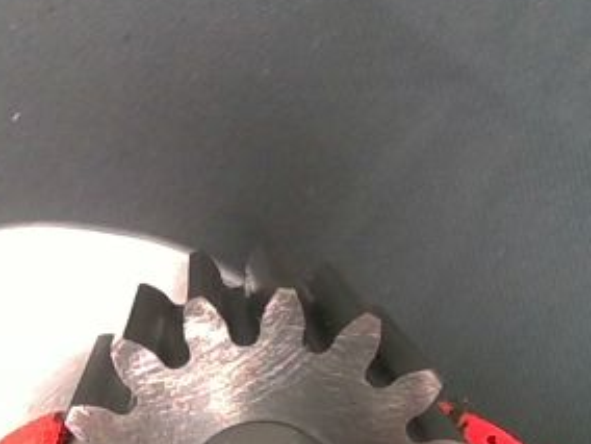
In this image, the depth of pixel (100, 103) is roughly 13 centimeters.
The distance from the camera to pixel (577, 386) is 16 centimeters.
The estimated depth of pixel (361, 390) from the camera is 8 centimeters.
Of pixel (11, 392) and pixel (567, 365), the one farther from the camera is pixel (567, 365).
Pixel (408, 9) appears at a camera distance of 14 centimeters.
